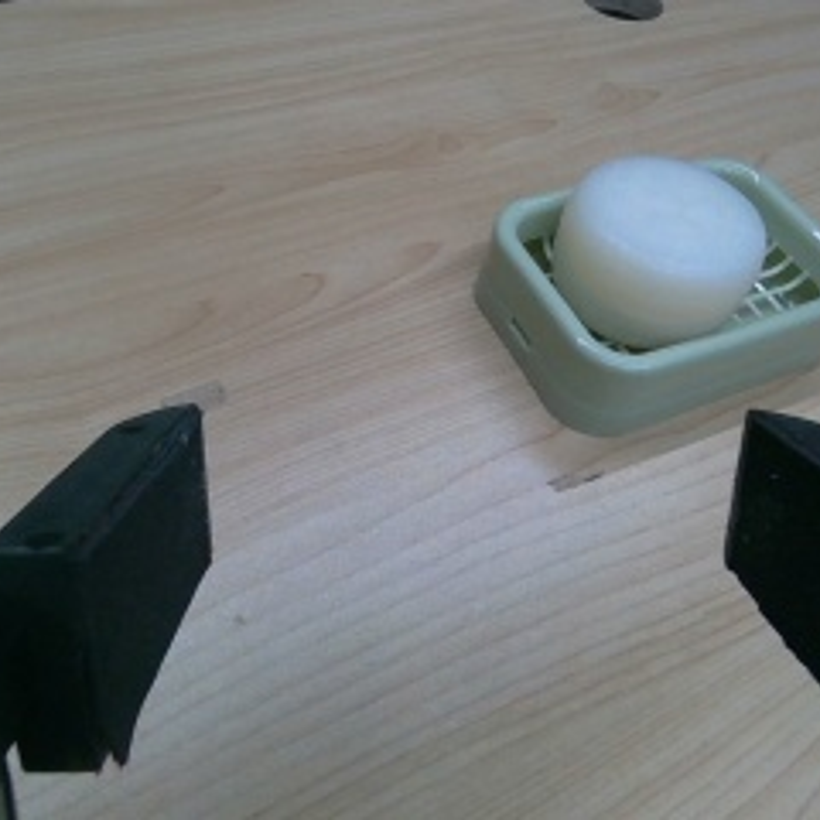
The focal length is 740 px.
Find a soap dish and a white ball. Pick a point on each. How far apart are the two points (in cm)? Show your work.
Soap dish: pixel (609, 387), depth ≈ 23.1 cm
White ball: pixel (661, 244), depth ≈ 23.0 cm
Gap in the image plane ≈ 4.7 cm
Depth gap = 23.1 - 23.0 = 0.1 cm
Total distance = sqrt(gap in the image plane^2 + depth gap^2) = sqrt(4.7^2 + 0.1^2) = 4.7 cm
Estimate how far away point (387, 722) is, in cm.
19.0
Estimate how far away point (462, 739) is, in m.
0.190
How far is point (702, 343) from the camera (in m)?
0.232
